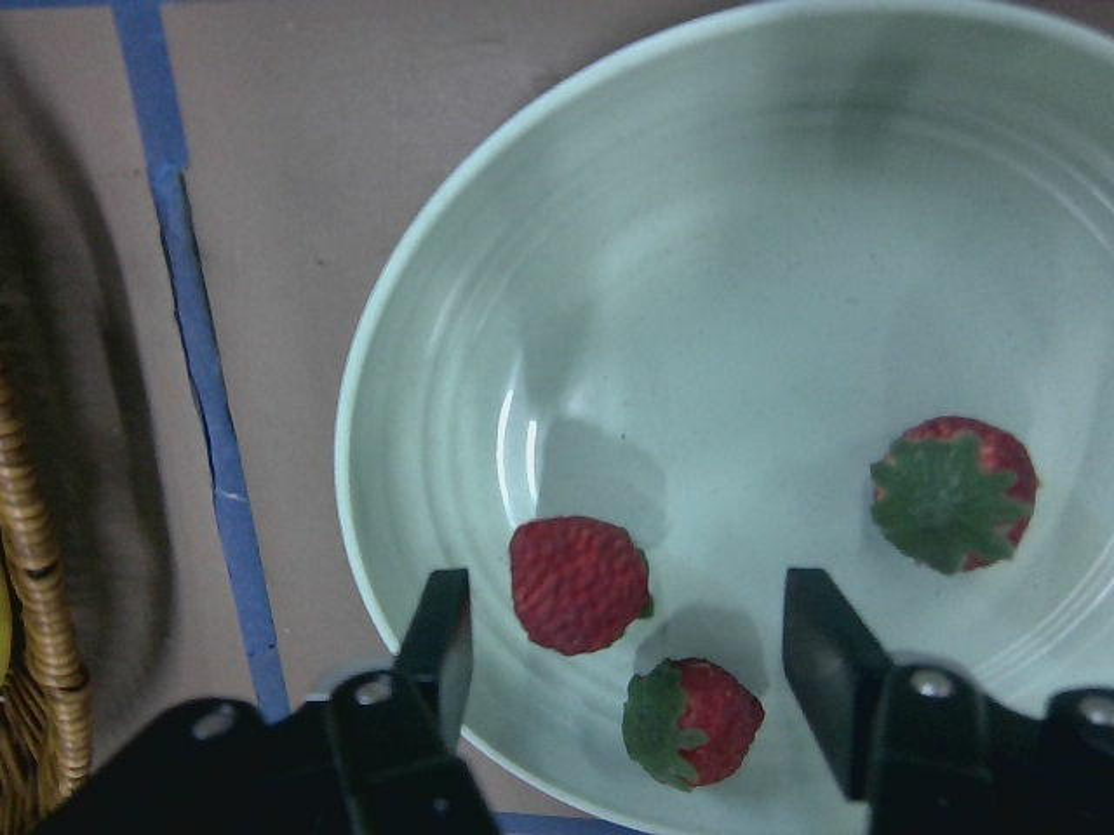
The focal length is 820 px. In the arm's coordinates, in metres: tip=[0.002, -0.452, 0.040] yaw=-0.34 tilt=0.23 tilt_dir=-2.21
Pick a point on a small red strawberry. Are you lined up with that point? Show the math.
Small red strawberry: at (578, 566)
Going straight down, the gripper lands at: (633, 508)
Gap right in the picture ~ -0.011 m
Gap up in the picture ~ -0.005 m
Picture right, in the arm's axes = (cos(yaw), sin(yaw)) = (cos(-0.34), sin(-0.34)) = (0.943, -0.333)
Picture up, in the arm's axes = (-sin(yaw), cos(yaw)) = (0.333, 0.943)
Move = gap right * picture right + gap up * picture up = -0.011 * (0.943, -0.333) + (-0.005) * (0.333, 0.943) = (-0.012, -0.001) m
Target = tip + move = (0.002, -0.452) + (-0.012, -0.001) = (-0.010, -0.453) m
Length of the move = sqrt((-0.012)**2 + (-0.001)**2) = 0.012 m
Lined up (within 0.02 m)? 0.012 < 0.02, so yes
